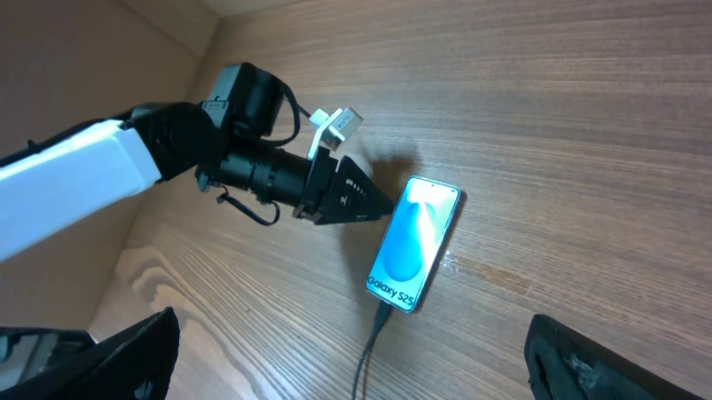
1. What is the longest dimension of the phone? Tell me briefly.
It's 5.7in long.
